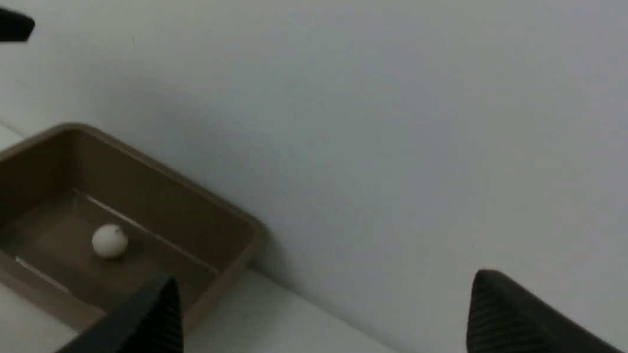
point <445, 48> depth - 20 inches
point <297, 230> depth from viewpoint - 27 inches
closer one (point <570, 139>, point <170, 30>) - point <570, 139>
nearer the camera, point <589, 85> or point <462, 157> - point <589, 85>
